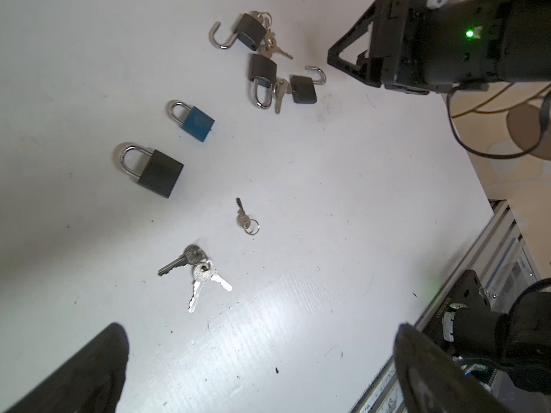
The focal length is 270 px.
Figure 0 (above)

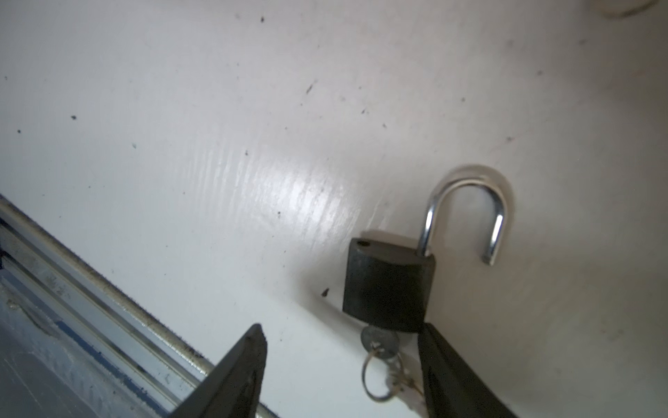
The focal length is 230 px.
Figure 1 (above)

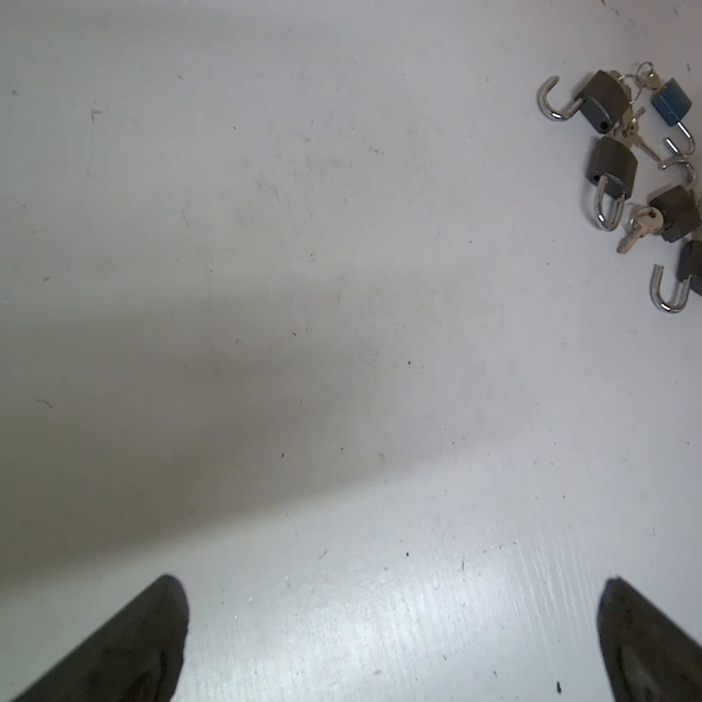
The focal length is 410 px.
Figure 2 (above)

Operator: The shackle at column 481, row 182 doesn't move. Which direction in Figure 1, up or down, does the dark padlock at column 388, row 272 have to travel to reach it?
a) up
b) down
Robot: a
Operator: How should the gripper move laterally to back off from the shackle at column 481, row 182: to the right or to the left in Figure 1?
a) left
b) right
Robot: a
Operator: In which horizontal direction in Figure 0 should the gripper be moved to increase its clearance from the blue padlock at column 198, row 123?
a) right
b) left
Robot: a
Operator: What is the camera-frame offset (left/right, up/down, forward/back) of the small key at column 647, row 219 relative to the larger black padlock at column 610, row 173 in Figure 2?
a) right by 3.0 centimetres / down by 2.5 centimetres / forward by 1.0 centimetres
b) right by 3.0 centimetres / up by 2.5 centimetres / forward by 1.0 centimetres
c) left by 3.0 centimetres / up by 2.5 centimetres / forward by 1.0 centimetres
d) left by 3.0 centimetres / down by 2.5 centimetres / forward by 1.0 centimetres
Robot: a
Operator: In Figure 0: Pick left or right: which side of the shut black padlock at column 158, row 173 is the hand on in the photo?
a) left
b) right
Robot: b
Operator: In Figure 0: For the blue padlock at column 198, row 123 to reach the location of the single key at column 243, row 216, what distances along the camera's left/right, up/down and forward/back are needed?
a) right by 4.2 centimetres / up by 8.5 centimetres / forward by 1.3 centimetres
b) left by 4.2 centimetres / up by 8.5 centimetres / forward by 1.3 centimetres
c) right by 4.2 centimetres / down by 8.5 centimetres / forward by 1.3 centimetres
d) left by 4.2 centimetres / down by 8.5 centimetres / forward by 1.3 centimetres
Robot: c
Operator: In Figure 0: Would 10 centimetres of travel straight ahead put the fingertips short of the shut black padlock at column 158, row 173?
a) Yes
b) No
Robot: a
